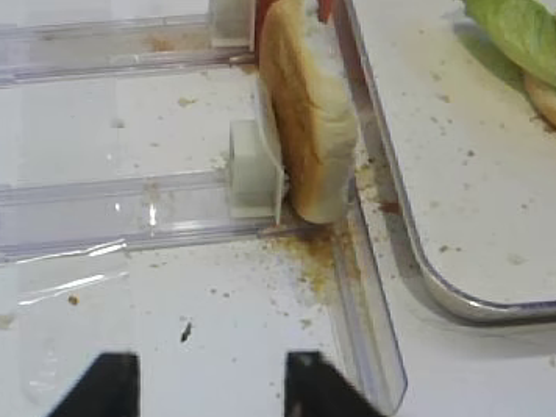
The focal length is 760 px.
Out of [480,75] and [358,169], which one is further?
[480,75]

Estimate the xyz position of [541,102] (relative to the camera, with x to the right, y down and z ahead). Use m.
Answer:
(0.119, -0.048, 0.365)

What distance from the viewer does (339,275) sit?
0.318 metres

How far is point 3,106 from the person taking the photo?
14.11 inches

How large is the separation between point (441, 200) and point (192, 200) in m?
0.107

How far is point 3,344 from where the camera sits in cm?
28.9

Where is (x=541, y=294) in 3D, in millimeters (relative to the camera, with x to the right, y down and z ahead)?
(104, 34, 316)

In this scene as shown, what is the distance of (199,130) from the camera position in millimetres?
357

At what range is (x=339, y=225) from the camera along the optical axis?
331mm

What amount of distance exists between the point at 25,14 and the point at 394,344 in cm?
25.3

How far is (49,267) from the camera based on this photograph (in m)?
0.310

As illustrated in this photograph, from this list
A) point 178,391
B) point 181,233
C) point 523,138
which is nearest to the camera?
point 178,391

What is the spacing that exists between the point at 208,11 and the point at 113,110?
6.7cm

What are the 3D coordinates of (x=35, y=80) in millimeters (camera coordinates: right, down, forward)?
(-119, -63, 369)

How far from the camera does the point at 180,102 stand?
0.366 m

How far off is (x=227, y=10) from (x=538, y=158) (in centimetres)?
15.7

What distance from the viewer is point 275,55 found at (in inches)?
11.78

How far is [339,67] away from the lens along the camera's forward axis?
0.875 feet

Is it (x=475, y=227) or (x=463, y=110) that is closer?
(x=475, y=227)

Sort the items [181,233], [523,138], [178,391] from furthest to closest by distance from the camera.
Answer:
[523,138] → [181,233] → [178,391]

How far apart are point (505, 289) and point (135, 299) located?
14.9 cm

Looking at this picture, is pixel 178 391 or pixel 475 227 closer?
pixel 178 391

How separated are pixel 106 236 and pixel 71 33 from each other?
127 millimetres
